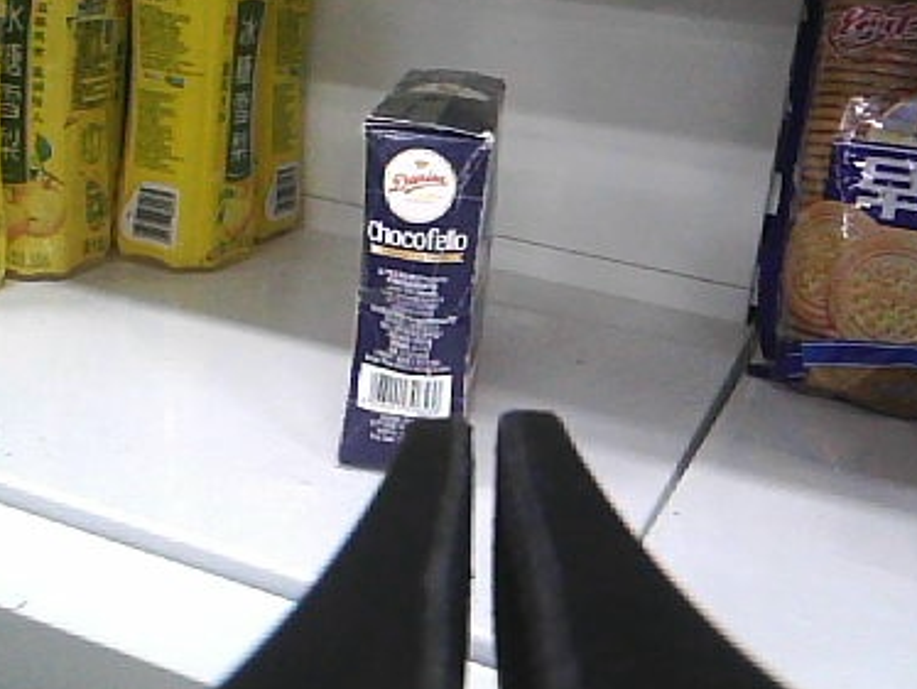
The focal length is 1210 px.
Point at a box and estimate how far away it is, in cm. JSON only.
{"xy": [432, 131], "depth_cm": 38.4}
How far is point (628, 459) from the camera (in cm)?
44.4
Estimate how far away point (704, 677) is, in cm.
7.3
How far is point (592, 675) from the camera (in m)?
0.073
